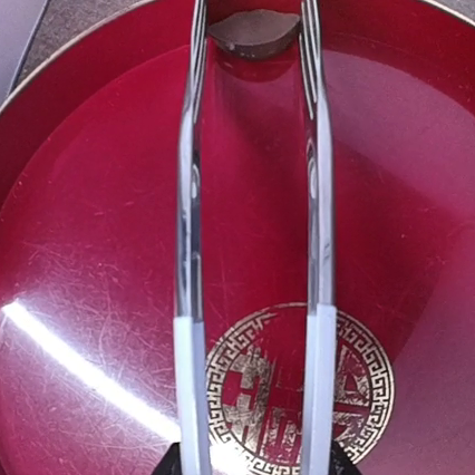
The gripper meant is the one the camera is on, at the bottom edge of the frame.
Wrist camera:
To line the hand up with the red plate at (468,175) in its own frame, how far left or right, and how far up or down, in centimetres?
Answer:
right: 8.1 cm / up: 6.5 cm
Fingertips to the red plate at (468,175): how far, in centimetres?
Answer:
12.2 cm
